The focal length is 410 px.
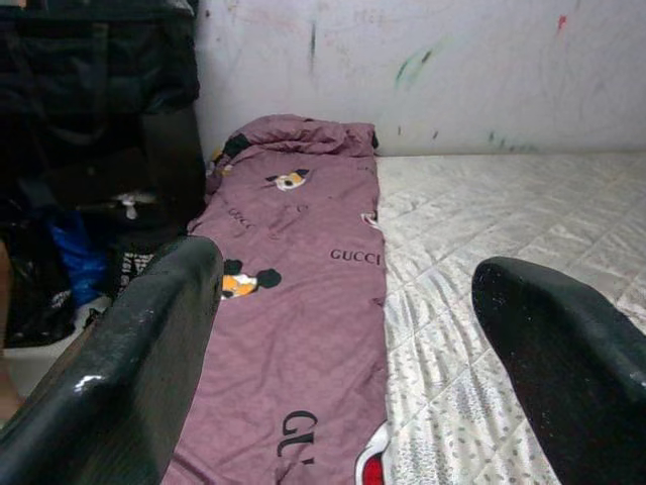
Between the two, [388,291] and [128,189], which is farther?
[128,189]

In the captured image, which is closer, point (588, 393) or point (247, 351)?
point (588, 393)

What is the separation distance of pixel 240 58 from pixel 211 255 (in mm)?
1307

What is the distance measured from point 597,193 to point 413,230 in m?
0.54

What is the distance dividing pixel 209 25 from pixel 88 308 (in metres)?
0.95

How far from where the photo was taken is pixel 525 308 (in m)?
0.08

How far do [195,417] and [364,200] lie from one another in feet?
2.12

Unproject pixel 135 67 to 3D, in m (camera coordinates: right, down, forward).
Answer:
(-0.416, -0.381, 0.899)

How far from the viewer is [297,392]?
0.52 m

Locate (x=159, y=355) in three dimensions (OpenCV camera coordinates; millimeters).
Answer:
(-26, 18, 65)

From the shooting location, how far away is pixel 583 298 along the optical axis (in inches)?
2.81

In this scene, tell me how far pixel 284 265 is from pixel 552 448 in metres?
0.72

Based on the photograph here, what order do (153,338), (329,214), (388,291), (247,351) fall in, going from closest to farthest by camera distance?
1. (153,338)
2. (247,351)
3. (388,291)
4. (329,214)

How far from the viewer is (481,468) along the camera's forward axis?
1.472ft

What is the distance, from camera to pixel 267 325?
2.105 ft

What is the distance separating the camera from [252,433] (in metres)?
0.47

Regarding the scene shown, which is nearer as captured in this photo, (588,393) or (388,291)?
(588,393)

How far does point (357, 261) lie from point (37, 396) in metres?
0.74

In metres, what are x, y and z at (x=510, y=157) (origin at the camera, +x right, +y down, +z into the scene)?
(0.598, -0.269, 1.316)

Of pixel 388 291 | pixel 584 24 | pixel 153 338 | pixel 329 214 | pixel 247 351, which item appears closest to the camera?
pixel 153 338

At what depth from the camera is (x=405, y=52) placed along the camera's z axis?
1.23 meters

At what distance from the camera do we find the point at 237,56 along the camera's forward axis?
4.094 feet

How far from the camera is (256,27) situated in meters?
1.21
